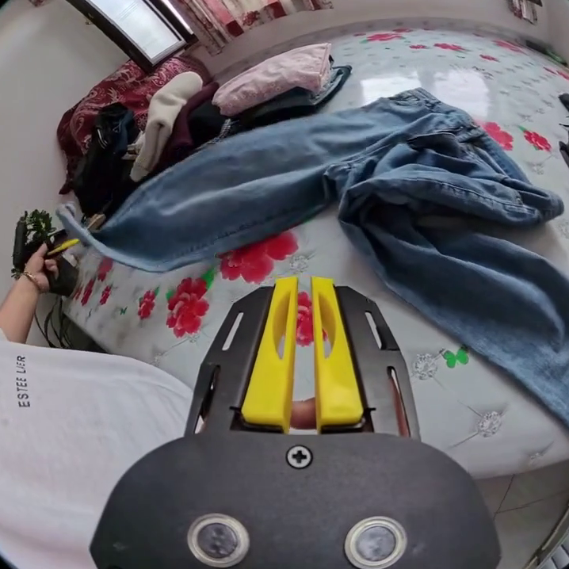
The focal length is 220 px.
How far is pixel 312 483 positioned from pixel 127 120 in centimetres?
92.0

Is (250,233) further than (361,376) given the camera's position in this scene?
Yes

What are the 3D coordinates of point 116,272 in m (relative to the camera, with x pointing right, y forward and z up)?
(-0.597, 0.659, 0.044)

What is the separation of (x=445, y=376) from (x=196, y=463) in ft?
0.907

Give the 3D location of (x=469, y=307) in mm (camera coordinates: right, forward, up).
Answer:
(234, 223, -29)

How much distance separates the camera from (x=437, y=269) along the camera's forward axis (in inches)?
9.83

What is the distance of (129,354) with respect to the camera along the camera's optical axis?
46.9 cm

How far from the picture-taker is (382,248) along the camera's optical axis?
296 mm

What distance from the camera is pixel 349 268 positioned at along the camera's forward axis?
1.037 ft

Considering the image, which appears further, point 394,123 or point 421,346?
point 394,123

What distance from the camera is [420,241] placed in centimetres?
27.8

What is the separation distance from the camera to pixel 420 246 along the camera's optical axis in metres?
0.276

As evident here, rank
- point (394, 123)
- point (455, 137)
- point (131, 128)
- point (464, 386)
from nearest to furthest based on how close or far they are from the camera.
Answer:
point (464, 386)
point (455, 137)
point (394, 123)
point (131, 128)

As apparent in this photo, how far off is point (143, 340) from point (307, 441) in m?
0.548

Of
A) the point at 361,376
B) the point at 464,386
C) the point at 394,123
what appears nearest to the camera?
the point at 361,376

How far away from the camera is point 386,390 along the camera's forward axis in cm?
6.2

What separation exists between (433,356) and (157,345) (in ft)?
1.659

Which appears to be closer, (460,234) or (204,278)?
(460,234)

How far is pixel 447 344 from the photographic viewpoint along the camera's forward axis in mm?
221

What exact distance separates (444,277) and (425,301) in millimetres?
42

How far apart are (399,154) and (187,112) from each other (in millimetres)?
608

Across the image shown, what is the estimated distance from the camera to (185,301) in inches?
17.31

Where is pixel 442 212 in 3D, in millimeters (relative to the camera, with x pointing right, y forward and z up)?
(238, 275, 109)
